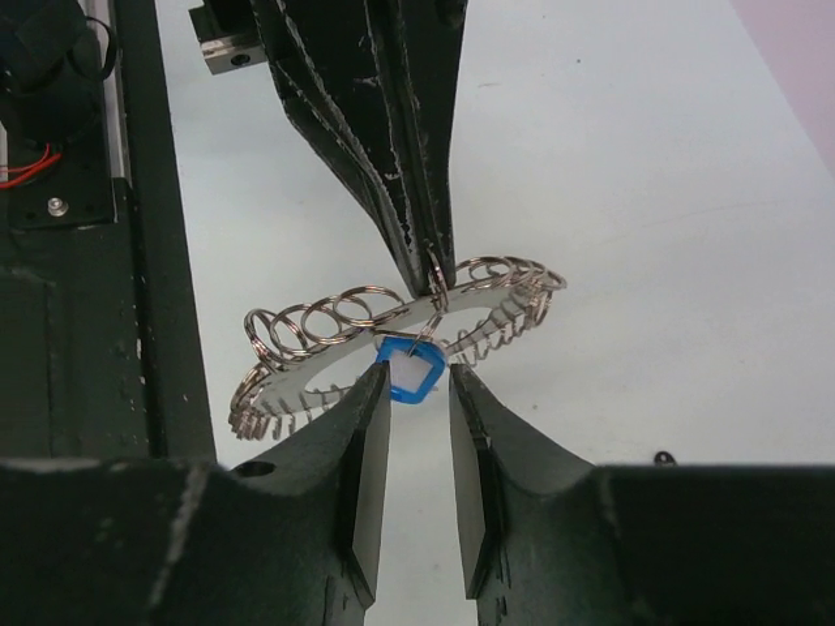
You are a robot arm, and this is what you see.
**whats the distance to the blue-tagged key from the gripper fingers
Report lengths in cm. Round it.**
2 cm.

